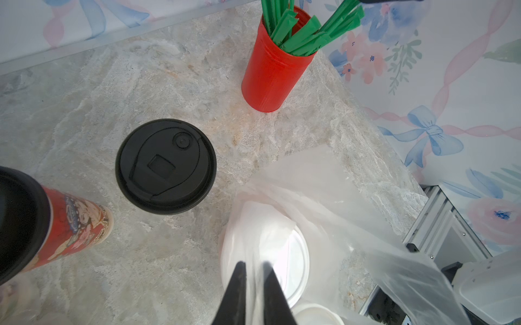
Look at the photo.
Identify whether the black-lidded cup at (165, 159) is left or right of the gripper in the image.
Left, as far as I can tell.
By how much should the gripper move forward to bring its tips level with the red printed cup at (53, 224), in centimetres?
Roughly 5.3 centimetres.
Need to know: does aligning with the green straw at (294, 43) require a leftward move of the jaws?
No
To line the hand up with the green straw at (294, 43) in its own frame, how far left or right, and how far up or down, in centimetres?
The sideways and vertical offset from the gripper's axis to the green straw at (294, 43) is 5.6 centimetres to the right and 11.8 centimetres up.
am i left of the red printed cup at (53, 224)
No
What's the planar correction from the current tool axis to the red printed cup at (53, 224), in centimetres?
Move 17.1 centimetres to the left and 2.2 centimetres down.
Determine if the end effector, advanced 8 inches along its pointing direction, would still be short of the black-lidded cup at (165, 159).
No
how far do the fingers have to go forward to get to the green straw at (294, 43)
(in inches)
10.1 inches more.
